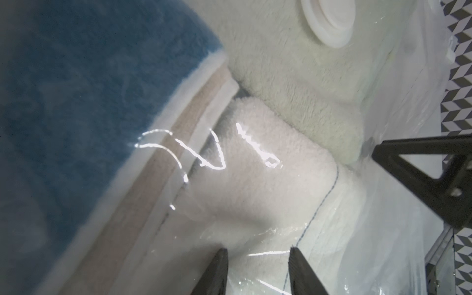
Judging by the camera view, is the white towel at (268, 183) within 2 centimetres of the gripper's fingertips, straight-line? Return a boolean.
false
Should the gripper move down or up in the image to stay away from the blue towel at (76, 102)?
down
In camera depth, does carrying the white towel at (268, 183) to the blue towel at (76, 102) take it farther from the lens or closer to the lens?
closer
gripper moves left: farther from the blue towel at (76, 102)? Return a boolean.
false
